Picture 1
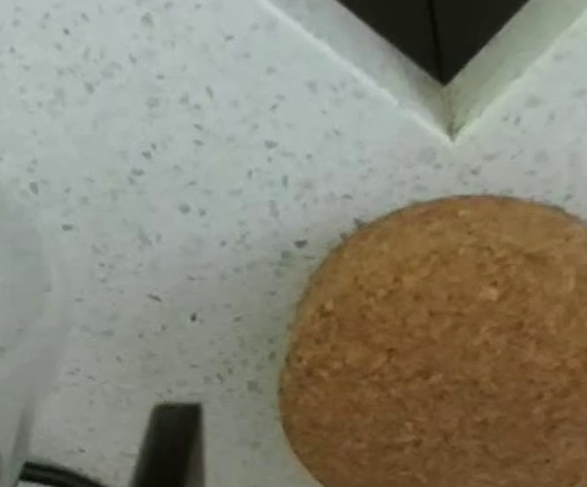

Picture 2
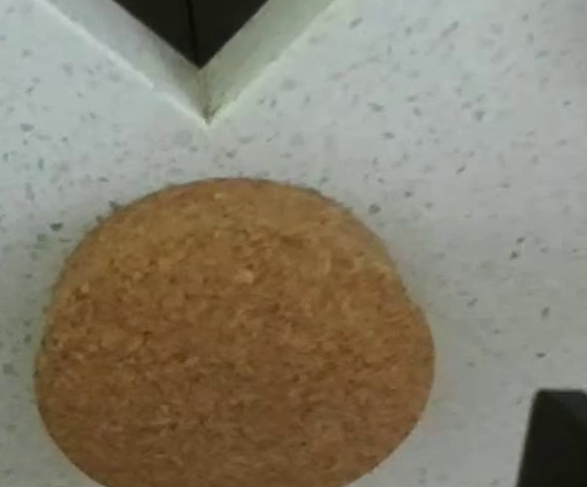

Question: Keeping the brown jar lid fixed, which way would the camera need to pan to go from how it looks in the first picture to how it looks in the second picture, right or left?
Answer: right

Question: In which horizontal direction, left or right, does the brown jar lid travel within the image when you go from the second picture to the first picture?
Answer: right

